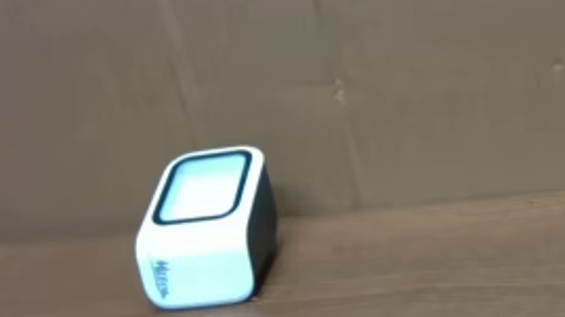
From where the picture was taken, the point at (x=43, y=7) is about 27.1 inches away.
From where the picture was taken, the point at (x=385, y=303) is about 19.0 inches away.
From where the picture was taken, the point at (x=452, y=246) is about 21.2 inches away.
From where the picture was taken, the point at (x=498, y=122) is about 22.9 inches away.
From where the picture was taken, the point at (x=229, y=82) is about 25.8 inches away.
